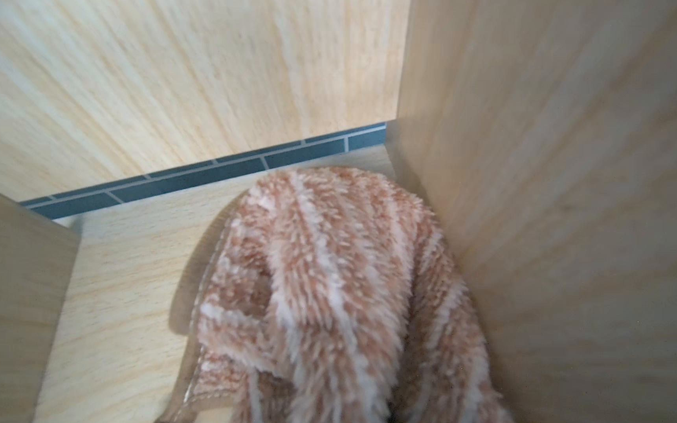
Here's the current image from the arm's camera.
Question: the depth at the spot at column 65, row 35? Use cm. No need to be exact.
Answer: 8 cm

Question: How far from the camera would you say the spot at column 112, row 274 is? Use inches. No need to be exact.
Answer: 5 in

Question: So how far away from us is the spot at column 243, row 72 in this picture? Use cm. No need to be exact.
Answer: 10 cm

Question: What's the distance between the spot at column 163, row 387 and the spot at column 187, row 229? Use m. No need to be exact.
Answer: 0.07 m

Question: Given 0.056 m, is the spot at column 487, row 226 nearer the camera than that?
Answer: nope

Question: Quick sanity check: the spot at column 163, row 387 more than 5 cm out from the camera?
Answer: yep

